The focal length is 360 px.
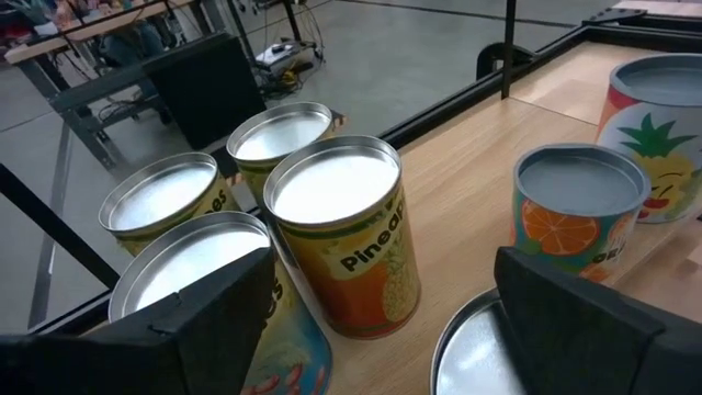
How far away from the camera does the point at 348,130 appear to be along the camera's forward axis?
2.26 m

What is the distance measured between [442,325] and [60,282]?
6.859 ft

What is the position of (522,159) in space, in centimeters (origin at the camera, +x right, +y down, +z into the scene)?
(10.1, -2.5, 21.3)

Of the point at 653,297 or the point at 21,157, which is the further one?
the point at 21,157

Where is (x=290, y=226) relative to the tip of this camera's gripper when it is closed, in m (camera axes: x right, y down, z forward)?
(-0.039, -0.008, 0.048)

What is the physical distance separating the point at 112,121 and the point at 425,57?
2.36m

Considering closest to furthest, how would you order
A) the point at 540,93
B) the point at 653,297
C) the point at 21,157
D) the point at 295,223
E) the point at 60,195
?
the point at 295,223
the point at 653,297
the point at 540,93
the point at 60,195
the point at 21,157

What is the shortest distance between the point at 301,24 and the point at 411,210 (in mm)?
3989

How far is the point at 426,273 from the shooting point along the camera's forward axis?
0.797 feet

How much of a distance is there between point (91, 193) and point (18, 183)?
2.56 m

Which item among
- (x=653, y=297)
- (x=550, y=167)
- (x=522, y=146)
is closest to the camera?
(x=550, y=167)

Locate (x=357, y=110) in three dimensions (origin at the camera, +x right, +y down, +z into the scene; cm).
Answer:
(2.0, -62.2, 244.2)

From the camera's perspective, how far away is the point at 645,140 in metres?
0.20

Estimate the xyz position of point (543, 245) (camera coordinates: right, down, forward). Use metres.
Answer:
(0.105, 0.025, 0.197)

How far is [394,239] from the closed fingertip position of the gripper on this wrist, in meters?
0.06

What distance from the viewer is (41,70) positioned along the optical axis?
7.893 feet

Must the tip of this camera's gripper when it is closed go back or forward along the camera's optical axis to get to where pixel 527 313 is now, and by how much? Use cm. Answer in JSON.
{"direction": "back", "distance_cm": 2.0}

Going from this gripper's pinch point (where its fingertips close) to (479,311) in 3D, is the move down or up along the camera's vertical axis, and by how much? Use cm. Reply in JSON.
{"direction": "down", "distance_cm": 4.5}

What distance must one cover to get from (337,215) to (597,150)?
162mm

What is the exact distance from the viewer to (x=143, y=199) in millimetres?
202

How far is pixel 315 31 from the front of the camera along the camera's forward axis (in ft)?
11.87

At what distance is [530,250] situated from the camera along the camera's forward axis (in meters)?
0.21

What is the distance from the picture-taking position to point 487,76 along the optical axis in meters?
0.48

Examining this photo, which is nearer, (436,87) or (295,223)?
(295,223)

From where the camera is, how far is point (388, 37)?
11.136ft

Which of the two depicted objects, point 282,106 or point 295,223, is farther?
point 282,106

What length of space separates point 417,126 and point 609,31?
342mm
